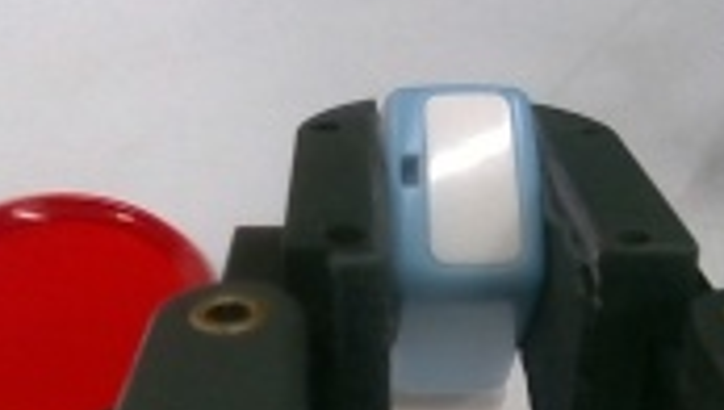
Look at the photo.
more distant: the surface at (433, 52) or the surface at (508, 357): the surface at (433, 52)
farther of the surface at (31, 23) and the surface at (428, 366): the surface at (31, 23)
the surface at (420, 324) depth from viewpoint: 10.1 cm
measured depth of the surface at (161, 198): 26.9 cm
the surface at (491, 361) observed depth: 10.7 cm
